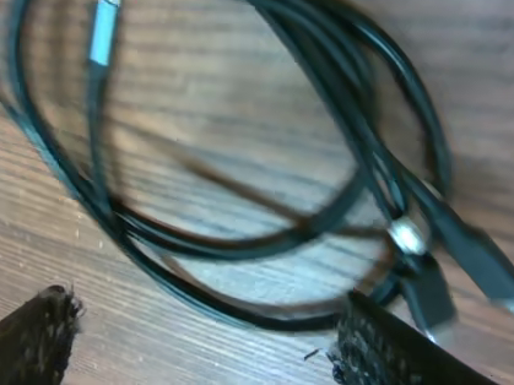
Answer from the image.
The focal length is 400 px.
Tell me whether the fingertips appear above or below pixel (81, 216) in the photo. below
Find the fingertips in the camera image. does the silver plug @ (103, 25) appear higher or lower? higher
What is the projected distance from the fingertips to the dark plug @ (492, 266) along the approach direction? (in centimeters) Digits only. 1.4
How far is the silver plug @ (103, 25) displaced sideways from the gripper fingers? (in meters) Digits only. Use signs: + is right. -0.039
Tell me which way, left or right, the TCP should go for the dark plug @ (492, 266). right
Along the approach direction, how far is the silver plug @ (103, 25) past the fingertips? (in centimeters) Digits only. 7.5
